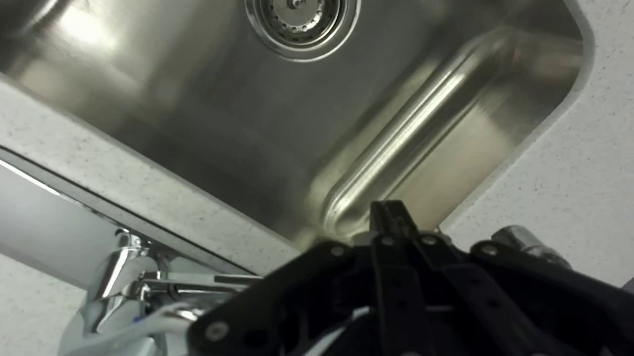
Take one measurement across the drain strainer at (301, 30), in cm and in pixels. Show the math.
True size ≈ 10.1 cm
Edges: (255, 30), (351, 30)
Size in the image = 351 - 255 = 96 px
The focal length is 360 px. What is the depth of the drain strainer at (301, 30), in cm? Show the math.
Depth = focal length · true size / size in the image = 360 · 10.1 / 96 = 37.9 cm
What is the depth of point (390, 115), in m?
0.419
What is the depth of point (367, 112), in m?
0.417
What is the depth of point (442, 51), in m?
0.400
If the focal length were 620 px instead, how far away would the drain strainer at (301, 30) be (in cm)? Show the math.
Depth = focal length · true size / size in the image = 620 · 10.1 / 96 = 65.2 cm
